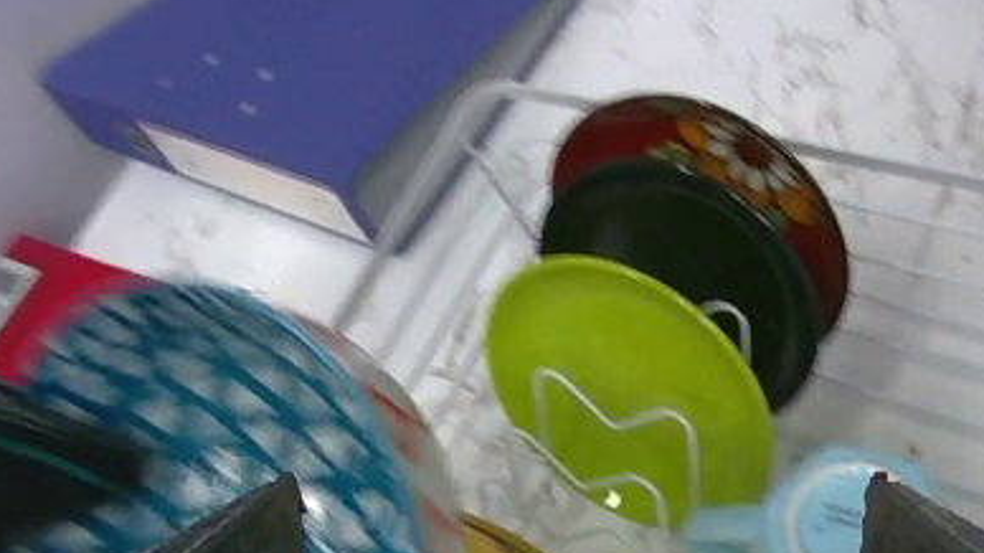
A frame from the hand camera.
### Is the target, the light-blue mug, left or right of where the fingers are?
right

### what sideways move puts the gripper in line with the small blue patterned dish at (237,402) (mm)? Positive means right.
-77

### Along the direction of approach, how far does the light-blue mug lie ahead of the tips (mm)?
93

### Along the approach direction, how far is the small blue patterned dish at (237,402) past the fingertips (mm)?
57

